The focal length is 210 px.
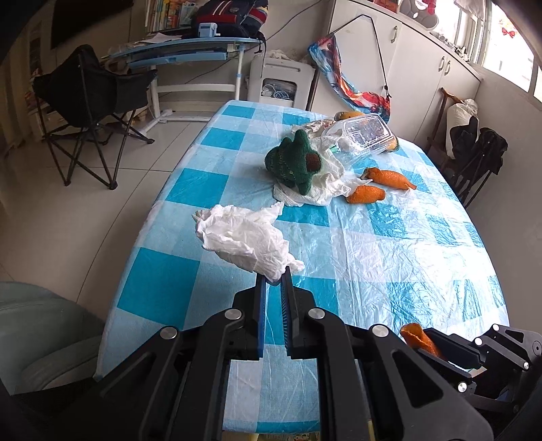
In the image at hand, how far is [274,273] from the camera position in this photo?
0.338 feet

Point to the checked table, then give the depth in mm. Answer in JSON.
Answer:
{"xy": [389, 244], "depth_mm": 197}

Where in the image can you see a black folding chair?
[87, 112]

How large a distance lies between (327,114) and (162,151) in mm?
983

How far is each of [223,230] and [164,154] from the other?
3.586 ft

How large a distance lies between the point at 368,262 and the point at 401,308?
57mm

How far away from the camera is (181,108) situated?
1312 millimetres

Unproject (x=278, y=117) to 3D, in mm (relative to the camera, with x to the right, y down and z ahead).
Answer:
(17, -193, 361)

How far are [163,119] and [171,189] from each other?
137.4 cm

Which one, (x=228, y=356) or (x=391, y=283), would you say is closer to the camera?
(x=228, y=356)

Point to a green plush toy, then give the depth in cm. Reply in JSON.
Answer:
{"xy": [296, 163], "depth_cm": 19.9}

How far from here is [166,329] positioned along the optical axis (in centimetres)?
6.6

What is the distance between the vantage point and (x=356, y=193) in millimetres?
221

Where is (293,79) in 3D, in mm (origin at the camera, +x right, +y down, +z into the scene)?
(134, -791, 982)

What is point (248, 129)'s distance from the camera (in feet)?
1.017

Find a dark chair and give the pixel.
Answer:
[477, 163]

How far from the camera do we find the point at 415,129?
1.085 metres

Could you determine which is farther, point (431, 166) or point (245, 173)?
point (431, 166)

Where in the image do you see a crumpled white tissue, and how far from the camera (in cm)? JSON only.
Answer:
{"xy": [246, 237], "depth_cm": 9.6}

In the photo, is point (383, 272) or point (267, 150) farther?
point (267, 150)

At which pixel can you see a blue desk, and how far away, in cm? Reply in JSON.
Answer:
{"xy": [189, 51], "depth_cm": 72.4}

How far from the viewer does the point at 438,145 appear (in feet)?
3.272

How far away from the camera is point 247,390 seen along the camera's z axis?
0.319 ft
